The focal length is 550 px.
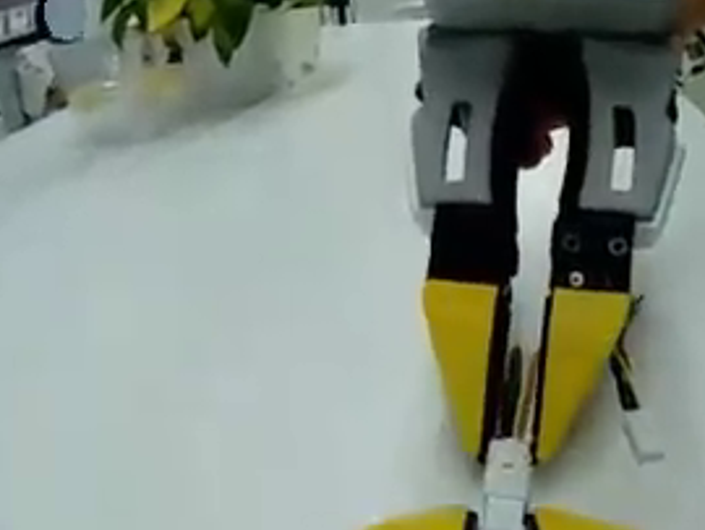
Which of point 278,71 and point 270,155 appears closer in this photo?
point 270,155

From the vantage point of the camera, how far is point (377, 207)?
33.3 centimetres

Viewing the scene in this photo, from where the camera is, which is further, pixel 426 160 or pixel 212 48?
pixel 212 48

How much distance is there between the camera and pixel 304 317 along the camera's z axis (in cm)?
24.1

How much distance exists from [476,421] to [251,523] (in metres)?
0.074

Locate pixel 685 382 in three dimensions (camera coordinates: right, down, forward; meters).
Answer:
(0.113, 0.042, 0.162)

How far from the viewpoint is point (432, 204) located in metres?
0.156

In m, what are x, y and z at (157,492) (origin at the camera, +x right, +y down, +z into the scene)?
(-0.068, 0.073, 0.164)

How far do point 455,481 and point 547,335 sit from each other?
52 mm

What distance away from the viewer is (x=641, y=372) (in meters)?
0.173

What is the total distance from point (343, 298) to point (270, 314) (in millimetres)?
34

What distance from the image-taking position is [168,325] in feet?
0.828

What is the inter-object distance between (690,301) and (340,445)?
6.13 inches

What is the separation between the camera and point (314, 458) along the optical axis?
16.9 cm

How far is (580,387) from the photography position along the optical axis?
5.19 inches

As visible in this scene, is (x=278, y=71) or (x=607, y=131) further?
(x=278, y=71)

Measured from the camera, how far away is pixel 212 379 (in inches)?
8.37

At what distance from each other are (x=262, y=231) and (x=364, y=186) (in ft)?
0.264

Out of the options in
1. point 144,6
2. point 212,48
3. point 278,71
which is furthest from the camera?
point 278,71

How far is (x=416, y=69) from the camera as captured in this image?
0.769 metres

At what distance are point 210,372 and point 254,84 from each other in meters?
0.529

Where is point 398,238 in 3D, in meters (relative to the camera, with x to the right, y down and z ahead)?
(0.024, -0.014, 0.294)

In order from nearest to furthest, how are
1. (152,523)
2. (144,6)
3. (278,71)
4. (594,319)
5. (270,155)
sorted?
(594,319) → (152,523) → (270,155) → (144,6) → (278,71)
